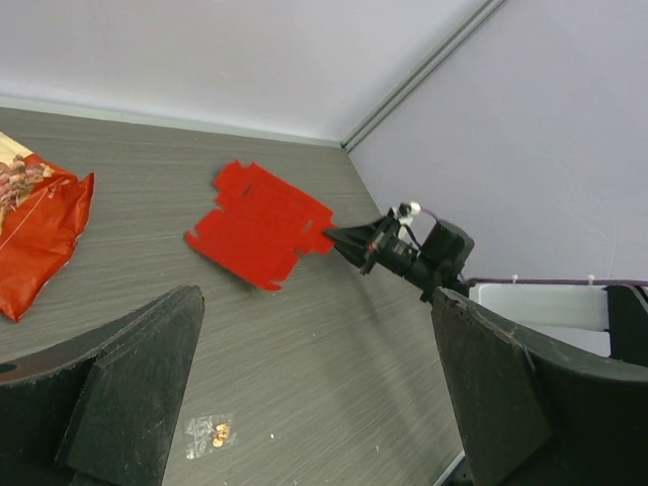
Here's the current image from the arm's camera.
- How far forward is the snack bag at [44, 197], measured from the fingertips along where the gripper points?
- 25.4 cm
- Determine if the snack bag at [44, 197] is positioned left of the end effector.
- yes
